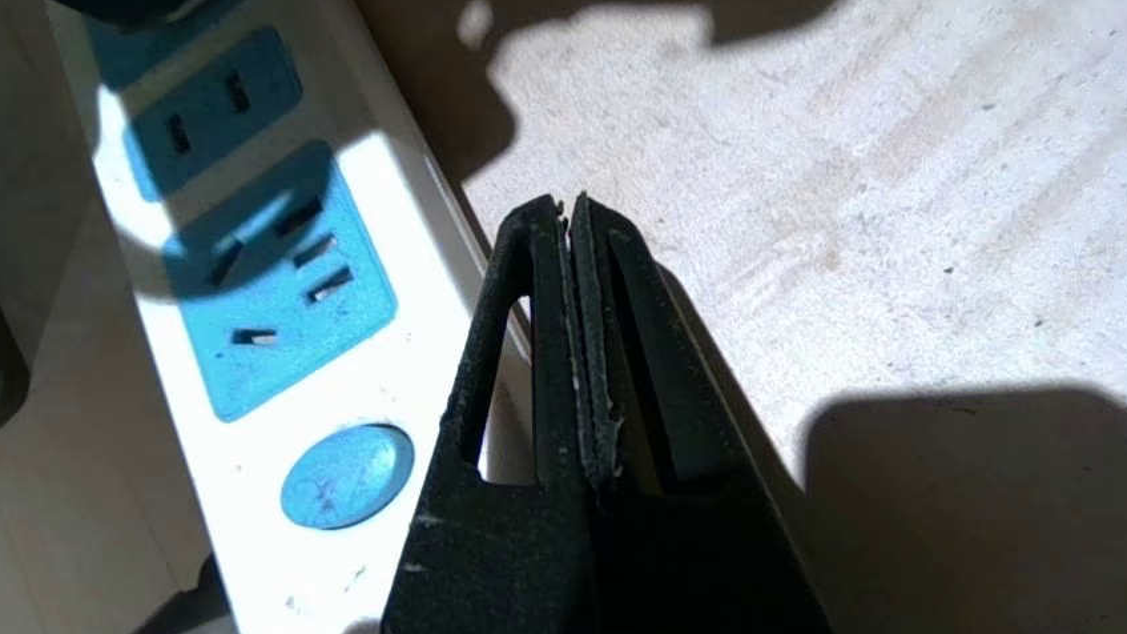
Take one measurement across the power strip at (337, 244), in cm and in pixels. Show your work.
True span ≈ 5.7 cm
Endpoints: (138, 307), (457, 207)
Apparent span = sqrt((457 - 138)^2 + (307 - 207)^2) = 334 px
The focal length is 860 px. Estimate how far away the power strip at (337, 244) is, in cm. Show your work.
Depth = focal length * true span / apparent span = 860 * 5.7 / 334 = 14.7 cm
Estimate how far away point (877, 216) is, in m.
0.131
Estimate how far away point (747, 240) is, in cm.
13.9
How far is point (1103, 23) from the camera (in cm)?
12.3
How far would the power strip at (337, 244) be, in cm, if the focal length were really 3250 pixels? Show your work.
Depth = focal length * true span / apparent span = 3250 * 5.7 / 334 = 55.5 cm
